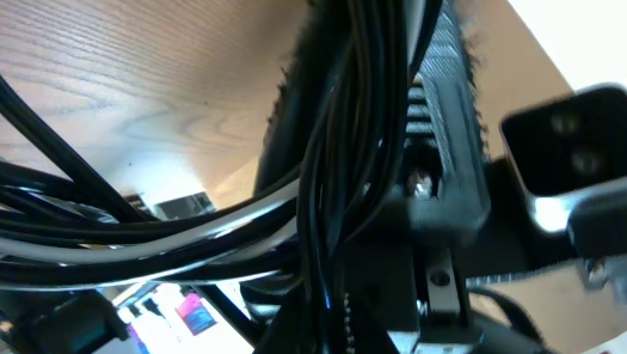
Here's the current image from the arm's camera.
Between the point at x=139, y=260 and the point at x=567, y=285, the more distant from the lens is the point at x=567, y=285.
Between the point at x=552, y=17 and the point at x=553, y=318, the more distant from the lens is the point at x=553, y=318.
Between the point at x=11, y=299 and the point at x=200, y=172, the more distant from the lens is the point at x=200, y=172.
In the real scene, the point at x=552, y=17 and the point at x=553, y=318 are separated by 25.0 in, point to point.
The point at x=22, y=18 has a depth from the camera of 7.7 in.
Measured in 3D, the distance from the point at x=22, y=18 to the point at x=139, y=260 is 6.5 in.
